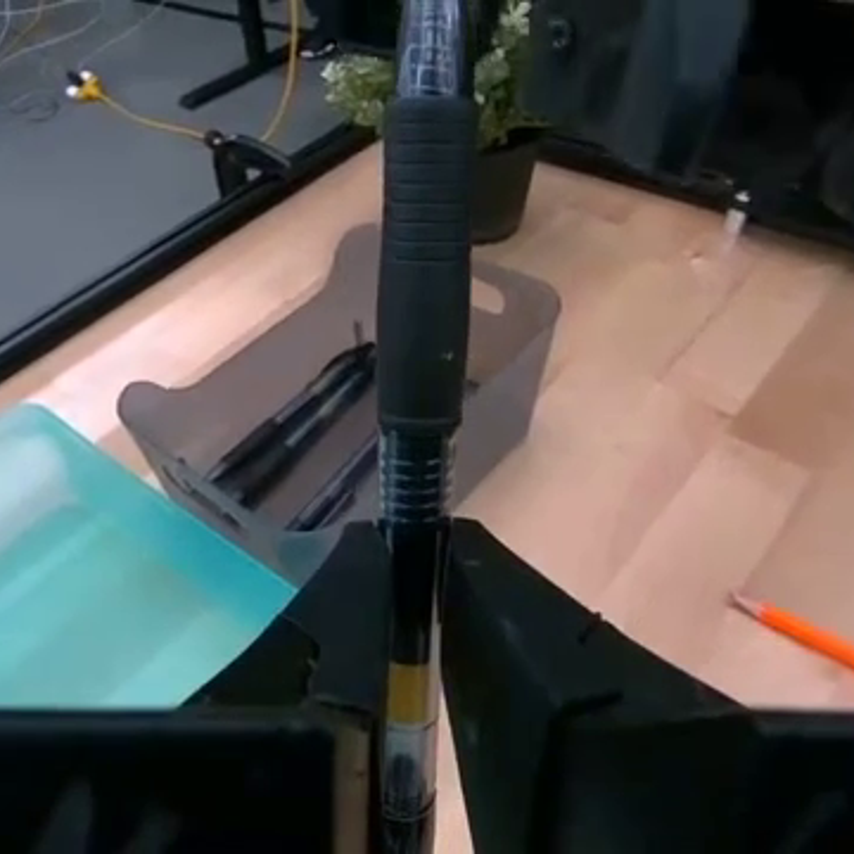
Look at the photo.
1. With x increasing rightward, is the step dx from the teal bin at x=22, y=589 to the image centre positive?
yes
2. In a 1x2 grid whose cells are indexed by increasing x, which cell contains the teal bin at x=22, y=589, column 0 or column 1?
column 0
